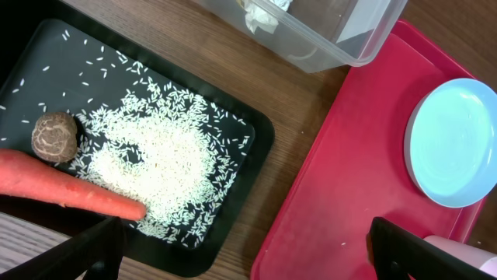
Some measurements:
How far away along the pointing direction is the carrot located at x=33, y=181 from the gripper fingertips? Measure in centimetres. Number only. 11.4
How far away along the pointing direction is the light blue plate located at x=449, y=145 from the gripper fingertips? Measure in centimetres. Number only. 26.4
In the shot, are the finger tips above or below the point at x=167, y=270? above
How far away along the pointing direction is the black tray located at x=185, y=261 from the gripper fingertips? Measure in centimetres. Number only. 12.5
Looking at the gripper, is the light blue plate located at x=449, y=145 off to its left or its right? right
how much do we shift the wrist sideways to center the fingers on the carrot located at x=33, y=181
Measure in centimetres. left: 19.3
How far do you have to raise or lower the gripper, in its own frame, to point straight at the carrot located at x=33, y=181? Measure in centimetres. down: 5.9
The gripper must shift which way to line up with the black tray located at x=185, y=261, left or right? left
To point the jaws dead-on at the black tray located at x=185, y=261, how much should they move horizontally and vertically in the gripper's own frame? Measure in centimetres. left: 7.2, down: 17.6
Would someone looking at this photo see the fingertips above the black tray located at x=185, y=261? yes
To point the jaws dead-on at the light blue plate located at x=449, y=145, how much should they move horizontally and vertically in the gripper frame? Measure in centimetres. right: 30.1, down: 9.8
